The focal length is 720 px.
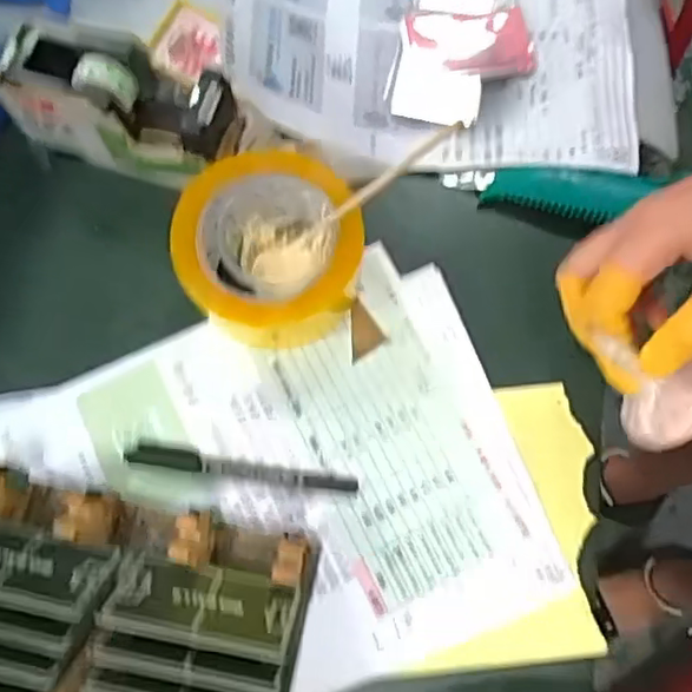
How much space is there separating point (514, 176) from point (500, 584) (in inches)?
10.18

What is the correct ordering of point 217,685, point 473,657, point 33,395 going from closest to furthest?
point 217,685 < point 473,657 < point 33,395

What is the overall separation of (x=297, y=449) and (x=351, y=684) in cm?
13.4

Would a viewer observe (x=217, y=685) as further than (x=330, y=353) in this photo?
No

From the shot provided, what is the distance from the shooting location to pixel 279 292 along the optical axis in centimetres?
47.2

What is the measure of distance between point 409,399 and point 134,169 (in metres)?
0.230

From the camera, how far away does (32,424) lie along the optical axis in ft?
1.433

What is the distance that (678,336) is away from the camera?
0.312 meters

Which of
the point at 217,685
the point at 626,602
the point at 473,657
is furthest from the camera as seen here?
the point at 626,602

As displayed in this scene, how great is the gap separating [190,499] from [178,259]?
14.1cm

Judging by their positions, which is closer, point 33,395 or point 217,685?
point 217,685

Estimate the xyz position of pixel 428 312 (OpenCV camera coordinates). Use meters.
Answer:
(0.052, -0.021, 0.454)

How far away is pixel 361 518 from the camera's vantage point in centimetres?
42.2

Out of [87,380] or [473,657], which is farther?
[87,380]

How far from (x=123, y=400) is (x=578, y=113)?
1.159ft

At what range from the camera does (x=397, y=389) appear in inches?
17.43

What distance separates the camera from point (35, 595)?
12.12 inches

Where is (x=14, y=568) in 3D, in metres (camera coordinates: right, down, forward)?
(-0.150, 0.101, 0.326)

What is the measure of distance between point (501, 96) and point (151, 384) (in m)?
0.306

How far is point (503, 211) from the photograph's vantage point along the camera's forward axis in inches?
18.81

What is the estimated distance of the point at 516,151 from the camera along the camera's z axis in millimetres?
476

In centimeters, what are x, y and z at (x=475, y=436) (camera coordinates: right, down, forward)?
(7.9, 5.5, 43.5)

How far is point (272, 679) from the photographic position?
0.989 ft
